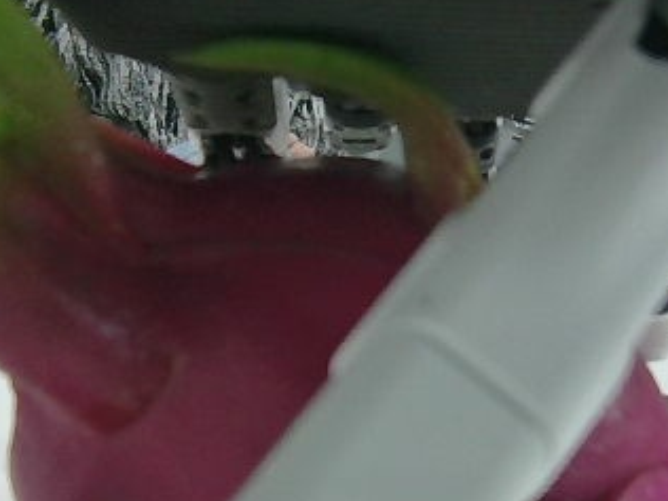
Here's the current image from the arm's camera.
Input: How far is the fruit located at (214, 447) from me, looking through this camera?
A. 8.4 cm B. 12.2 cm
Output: A
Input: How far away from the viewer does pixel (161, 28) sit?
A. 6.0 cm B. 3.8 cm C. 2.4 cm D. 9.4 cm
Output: D
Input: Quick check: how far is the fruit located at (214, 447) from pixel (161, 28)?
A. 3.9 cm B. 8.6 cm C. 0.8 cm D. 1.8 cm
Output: A
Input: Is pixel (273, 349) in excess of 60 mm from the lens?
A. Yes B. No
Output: A
